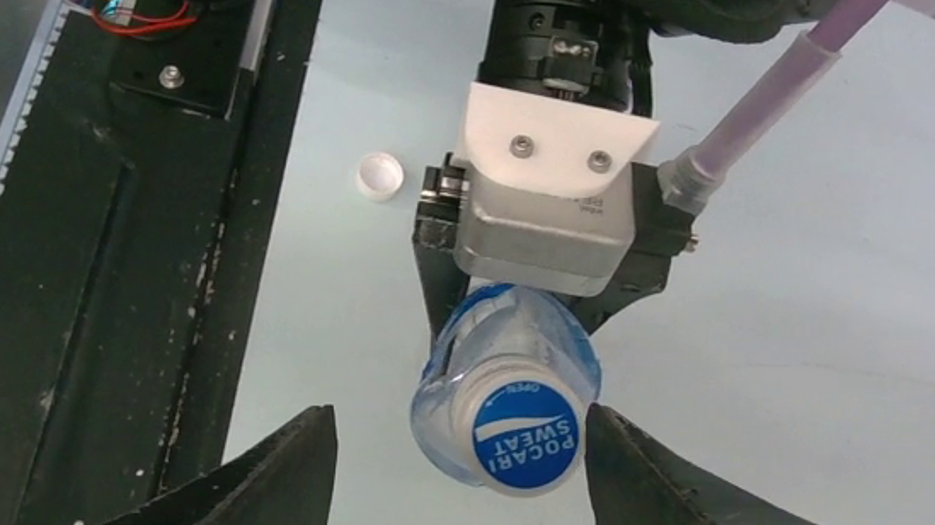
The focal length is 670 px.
- Checking alignment with the blue-labelled bottle: does the arm go left or right?
- I'd say right.
- How far the fingers are from the blue label @ (527,432) (cm)?
- 1.6 cm away.
